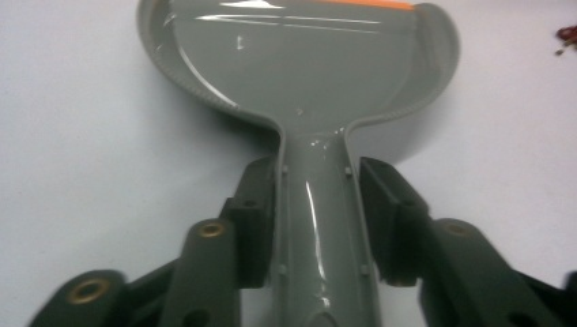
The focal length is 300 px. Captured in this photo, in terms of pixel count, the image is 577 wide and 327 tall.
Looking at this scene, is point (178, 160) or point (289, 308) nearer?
point (289, 308)

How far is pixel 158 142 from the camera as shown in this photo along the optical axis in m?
0.148

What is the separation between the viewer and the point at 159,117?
0.512 feet

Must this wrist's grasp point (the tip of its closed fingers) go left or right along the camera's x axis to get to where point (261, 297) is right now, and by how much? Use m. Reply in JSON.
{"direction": "left", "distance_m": 0.018}

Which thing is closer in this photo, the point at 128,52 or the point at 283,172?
the point at 283,172

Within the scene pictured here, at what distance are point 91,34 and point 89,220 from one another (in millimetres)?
129

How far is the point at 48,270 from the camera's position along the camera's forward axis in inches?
4.40

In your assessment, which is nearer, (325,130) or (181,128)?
(325,130)

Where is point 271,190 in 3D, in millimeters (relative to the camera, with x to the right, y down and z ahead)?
(-5, 8, 86)

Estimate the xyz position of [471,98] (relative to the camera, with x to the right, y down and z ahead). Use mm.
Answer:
(113, -40, 181)

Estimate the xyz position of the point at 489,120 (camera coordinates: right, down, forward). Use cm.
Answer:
(11.8, -2.5, 17.2)

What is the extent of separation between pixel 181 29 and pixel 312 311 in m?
0.181

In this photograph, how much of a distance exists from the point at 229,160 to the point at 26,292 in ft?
0.298

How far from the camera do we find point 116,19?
196mm

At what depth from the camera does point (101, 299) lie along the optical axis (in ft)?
0.176

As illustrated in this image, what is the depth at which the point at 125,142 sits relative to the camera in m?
0.147

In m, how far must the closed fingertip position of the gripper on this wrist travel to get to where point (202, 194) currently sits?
0.054

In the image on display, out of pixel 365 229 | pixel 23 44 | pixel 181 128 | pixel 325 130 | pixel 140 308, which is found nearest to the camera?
pixel 140 308

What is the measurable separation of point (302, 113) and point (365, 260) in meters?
0.100

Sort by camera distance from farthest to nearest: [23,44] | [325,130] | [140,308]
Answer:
[23,44], [325,130], [140,308]

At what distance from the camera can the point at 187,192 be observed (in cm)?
13.5

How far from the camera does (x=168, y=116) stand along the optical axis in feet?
0.514

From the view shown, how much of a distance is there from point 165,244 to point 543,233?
17.1cm

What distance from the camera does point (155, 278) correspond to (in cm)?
6.4

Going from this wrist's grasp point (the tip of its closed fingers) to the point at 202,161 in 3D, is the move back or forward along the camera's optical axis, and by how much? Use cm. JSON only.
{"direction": "forward", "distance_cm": 3.1}

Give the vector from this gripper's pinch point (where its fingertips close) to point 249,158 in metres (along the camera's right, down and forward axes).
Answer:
(-0.029, -0.010, 0.032)

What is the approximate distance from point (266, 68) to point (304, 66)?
24mm
